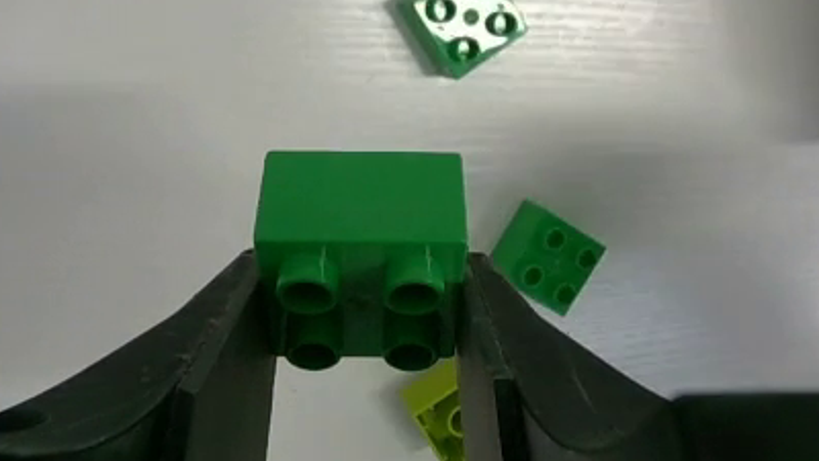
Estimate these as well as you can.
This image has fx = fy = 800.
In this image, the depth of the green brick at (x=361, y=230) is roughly 11.7cm.
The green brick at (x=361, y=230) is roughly 3.1cm across.
